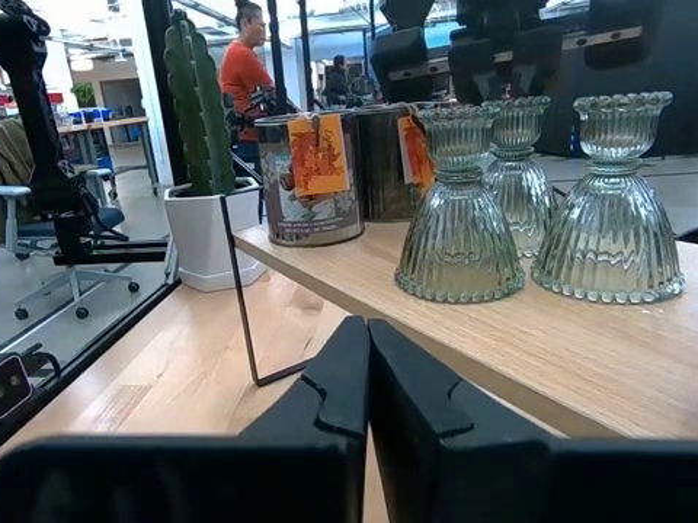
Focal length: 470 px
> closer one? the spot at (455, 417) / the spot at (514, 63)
spot at (455, 417)
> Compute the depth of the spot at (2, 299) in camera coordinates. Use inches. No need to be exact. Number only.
105
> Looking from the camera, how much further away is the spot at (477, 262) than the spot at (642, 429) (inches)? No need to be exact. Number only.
4
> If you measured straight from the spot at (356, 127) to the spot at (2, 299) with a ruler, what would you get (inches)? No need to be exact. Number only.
123
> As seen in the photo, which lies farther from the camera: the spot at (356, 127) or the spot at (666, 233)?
spot at (356, 127)
